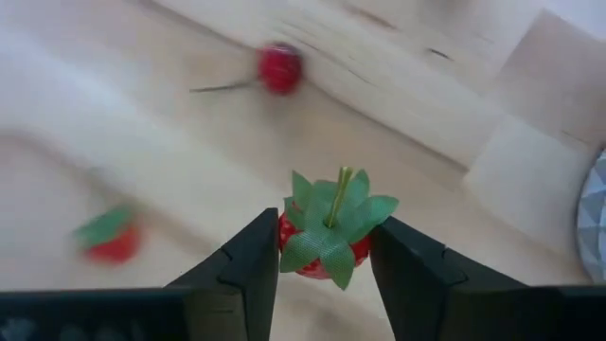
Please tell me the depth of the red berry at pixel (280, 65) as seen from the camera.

The red berry at pixel (280, 65) sits about 13.3 cm away.

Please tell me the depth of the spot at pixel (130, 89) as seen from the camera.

The spot at pixel (130, 89) sits about 15.9 cm away.

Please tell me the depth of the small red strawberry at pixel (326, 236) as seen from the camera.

The small red strawberry at pixel (326, 236) sits about 9.5 cm away.

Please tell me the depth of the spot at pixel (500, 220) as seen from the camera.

The spot at pixel (500, 220) sits about 14.9 cm away.

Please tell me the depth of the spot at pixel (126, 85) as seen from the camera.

The spot at pixel (126, 85) sits about 15.9 cm away.

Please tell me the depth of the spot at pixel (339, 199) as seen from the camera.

The spot at pixel (339, 199) sits about 10.1 cm away.

